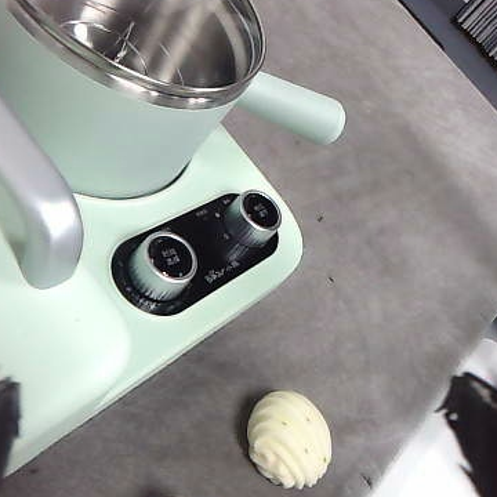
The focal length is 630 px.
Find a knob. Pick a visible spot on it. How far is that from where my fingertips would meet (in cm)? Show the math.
Where the fingertips would meet: pixel (241, 395), depth ~ 12.3 cm
Knob: pixel (163, 264), depth ~ 33.0 cm
Forward = object depth - fingertip depth = 33.0 - 12.3 = 20.7 cm
Right of the fingertips ~ -4.0 cm
Down from the fingertips ~ -1.9 cm
Straight-line distance = sqrt(forward**2 + right**2 + down**2) = sqrt(20.7**2 + (-4.0)**2 + (-1.9)**2) = 21.2 cm
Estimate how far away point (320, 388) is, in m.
0.44
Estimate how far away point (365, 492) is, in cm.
41.3
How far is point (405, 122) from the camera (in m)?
0.73
